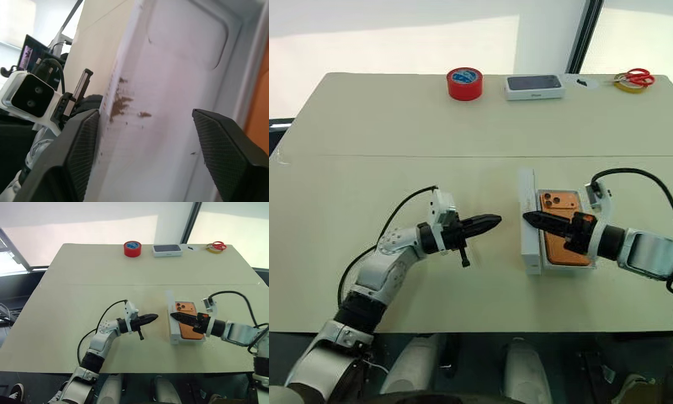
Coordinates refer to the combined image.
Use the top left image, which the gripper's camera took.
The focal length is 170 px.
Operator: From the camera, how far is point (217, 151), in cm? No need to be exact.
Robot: Its depth is about 7 cm.
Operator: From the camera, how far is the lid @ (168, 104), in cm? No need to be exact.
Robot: Its depth is about 12 cm.
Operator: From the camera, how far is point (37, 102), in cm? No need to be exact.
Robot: Its depth is about 19 cm.
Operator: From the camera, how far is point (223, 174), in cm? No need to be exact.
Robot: Its depth is about 7 cm.
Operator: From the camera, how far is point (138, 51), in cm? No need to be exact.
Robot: Its depth is about 10 cm.
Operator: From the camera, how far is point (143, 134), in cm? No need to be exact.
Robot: Its depth is about 11 cm.
